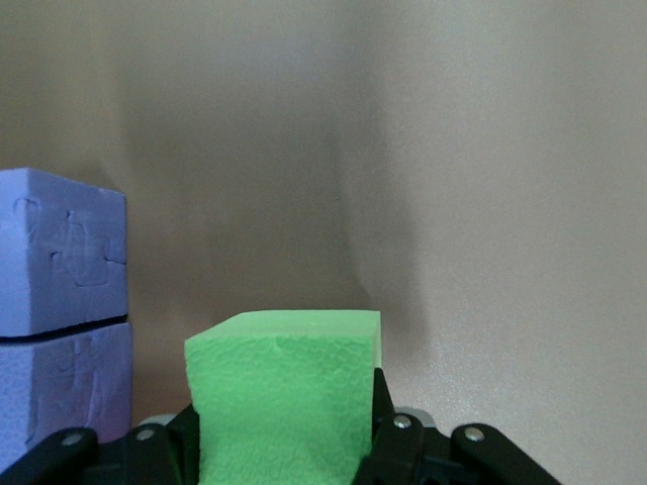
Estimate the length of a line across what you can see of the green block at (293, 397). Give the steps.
Actual size: about 5.4 cm
Edges: (192, 397), (371, 397)
Size in pixels = 371 - 192 = 179 px
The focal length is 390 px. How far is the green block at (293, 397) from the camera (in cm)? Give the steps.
Distance from the camera = focal length * actual size / size in pixels = 390 * 5.4 / 179 = 11.8 cm
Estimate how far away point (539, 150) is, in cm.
18.3
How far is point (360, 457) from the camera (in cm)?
11.4
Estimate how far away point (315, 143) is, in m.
0.194
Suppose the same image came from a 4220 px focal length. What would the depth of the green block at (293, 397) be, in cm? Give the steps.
Distance from the camera = focal length * actual size / size in pixels = 4220 * 5.4 / 179 = 127.3 cm
